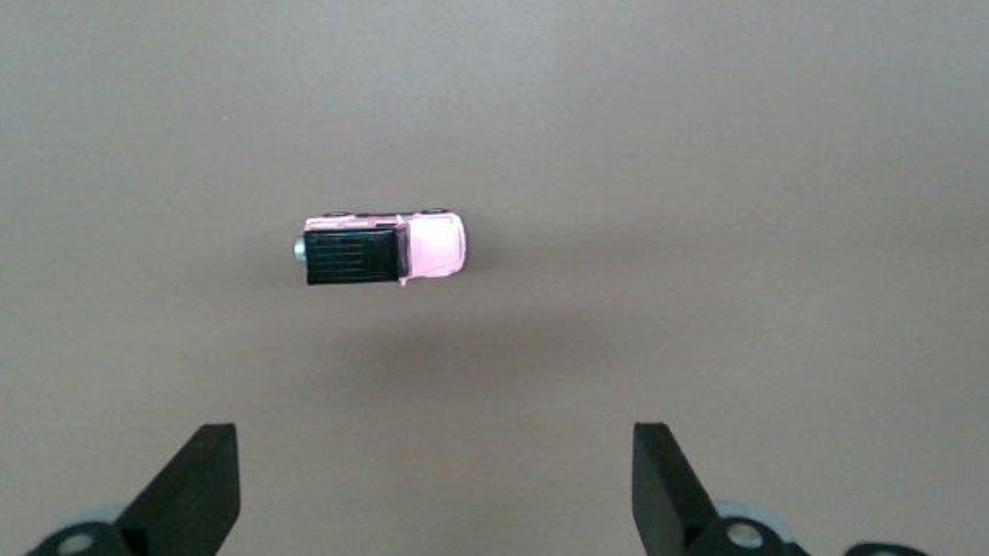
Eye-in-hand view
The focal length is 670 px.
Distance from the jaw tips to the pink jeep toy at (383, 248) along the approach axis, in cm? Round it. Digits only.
34
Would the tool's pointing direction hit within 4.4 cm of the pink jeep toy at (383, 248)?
Nope.
